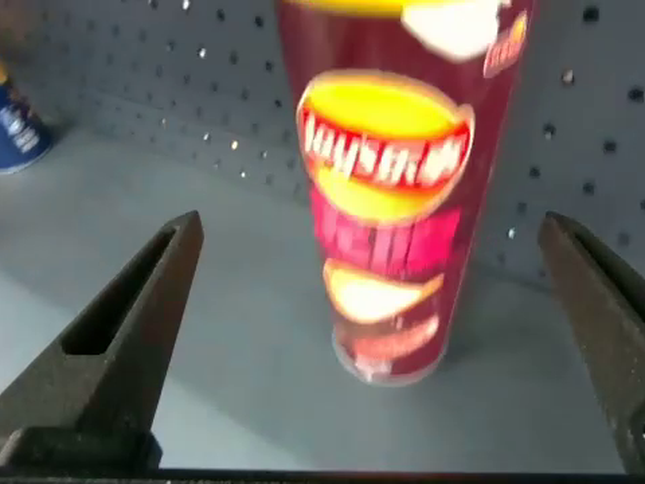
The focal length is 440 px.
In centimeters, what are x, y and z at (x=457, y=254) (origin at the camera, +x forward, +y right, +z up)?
(16.4, 5.1, -0.5)

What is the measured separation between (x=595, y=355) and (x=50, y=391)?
0.350 ft

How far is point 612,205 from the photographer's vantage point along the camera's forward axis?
199 millimetres

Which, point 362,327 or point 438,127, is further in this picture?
point 362,327

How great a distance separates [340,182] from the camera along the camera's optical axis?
0.134 m

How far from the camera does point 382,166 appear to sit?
0.122 meters

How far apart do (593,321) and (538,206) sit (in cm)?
14.2

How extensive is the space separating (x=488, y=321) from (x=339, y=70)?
20.2 cm

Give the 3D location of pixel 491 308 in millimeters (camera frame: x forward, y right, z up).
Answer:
(264, 102, -40)

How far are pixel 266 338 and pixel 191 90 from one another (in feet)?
0.568

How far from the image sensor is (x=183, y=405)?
24.6cm

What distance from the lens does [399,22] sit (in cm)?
9.1

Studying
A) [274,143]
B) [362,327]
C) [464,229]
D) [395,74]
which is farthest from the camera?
[274,143]

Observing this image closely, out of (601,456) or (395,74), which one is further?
(601,456)

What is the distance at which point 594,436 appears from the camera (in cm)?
21.5

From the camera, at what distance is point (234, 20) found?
0.793 ft

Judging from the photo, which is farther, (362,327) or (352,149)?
(362,327)

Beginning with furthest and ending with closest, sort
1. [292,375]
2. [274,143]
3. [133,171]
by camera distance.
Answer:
1. [133,171]
2. [274,143]
3. [292,375]

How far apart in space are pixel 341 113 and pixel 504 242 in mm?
177

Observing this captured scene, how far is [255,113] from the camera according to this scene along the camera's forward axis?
0.284 m

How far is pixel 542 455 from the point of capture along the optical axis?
0.698 ft

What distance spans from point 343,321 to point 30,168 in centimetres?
33.3

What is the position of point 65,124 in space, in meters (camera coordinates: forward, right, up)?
(0.431, -0.244, 0.112)
